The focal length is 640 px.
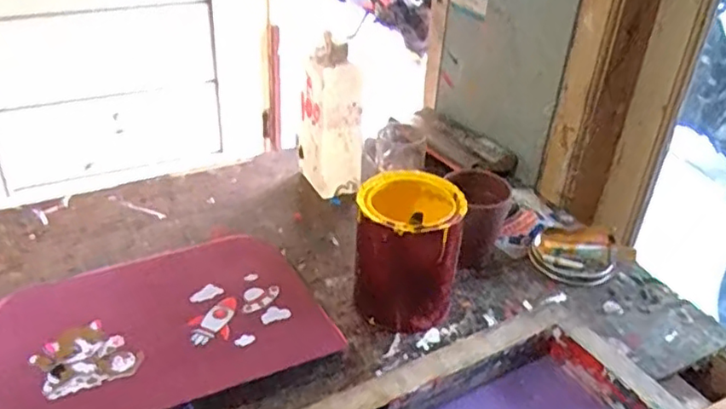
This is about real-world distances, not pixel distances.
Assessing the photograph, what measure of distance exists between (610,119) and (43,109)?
116.8 centimetres

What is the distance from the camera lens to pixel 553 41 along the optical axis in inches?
32.78

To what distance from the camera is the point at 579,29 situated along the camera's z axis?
78.8 centimetres

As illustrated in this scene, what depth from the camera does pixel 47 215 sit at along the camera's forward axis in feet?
2.607

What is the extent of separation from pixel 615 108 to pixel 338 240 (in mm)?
400

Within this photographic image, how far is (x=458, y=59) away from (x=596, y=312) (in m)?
0.474

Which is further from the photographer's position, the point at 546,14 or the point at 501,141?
the point at 501,141

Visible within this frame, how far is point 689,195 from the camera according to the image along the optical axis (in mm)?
2092

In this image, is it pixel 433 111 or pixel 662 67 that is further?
pixel 433 111

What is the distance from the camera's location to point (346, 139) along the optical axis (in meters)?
0.849

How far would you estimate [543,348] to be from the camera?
0.635 meters

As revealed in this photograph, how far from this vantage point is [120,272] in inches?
26.86

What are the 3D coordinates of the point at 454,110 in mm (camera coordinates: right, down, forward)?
(152, -156, 1056)

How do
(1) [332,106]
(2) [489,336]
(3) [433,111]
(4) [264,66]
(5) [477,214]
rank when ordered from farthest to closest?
(4) [264,66]
(3) [433,111]
(1) [332,106]
(5) [477,214]
(2) [489,336]

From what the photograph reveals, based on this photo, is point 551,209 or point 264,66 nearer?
point 551,209

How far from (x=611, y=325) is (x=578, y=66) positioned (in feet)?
1.074

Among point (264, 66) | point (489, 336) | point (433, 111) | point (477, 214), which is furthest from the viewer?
point (264, 66)

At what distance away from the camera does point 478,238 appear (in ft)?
2.493

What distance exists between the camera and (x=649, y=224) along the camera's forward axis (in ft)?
7.090

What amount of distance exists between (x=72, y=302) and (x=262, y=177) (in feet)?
1.151

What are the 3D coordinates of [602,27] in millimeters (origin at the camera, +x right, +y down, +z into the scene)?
(286, -212, 762)

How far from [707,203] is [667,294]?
1581 mm

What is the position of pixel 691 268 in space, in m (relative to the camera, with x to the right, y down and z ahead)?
(1.153, 0.226, 2.234)
